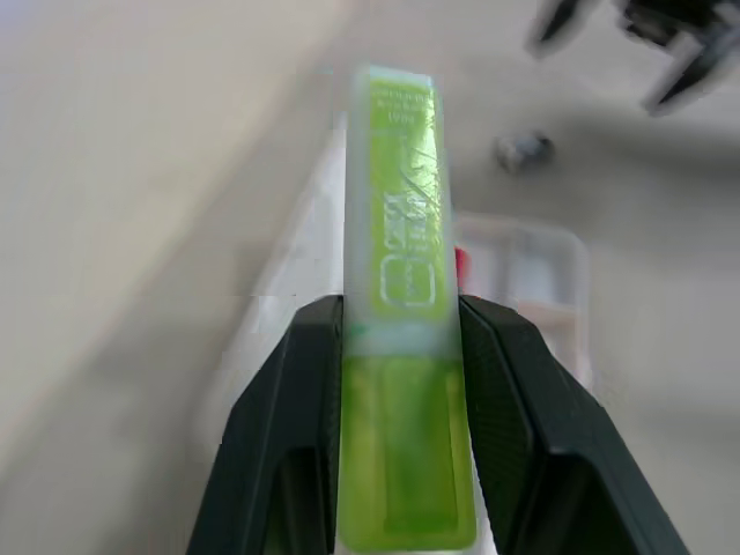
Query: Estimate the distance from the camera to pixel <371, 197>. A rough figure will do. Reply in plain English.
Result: 10 cm, roughly.
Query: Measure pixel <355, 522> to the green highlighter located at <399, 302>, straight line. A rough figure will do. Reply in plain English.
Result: Estimated: 4 cm.
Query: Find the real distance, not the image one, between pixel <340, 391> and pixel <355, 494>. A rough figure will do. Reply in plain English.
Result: Somewhere around 2 cm.
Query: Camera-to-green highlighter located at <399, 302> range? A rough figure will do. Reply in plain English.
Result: About 9 cm from the camera.
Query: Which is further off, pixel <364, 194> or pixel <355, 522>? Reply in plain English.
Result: It would be pixel <364, 194>.
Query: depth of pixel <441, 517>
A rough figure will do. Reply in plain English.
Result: It's 8 cm away.
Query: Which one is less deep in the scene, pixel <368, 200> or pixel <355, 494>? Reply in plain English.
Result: Pixel <355, 494>.
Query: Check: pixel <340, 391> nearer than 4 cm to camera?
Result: No
